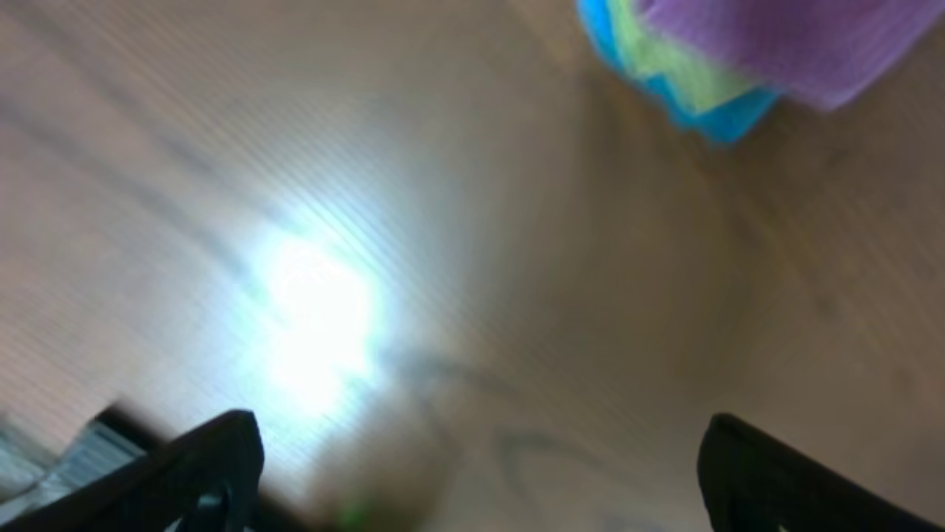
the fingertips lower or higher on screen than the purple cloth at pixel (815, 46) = lower
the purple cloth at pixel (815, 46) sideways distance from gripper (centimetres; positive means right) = 15.7
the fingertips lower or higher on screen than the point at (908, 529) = higher
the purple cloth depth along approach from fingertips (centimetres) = 17.0
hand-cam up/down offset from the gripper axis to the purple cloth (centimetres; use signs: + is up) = 6.7
